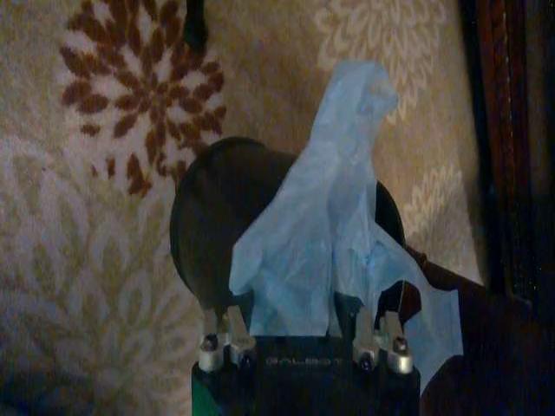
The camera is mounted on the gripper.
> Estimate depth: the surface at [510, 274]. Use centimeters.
101.7 cm
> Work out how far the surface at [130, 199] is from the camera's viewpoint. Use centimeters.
40.2 cm
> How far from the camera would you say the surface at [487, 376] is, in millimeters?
549 mm
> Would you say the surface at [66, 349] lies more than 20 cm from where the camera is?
yes
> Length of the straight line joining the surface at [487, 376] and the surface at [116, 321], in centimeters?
67.2 cm
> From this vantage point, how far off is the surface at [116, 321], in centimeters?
41.6 cm
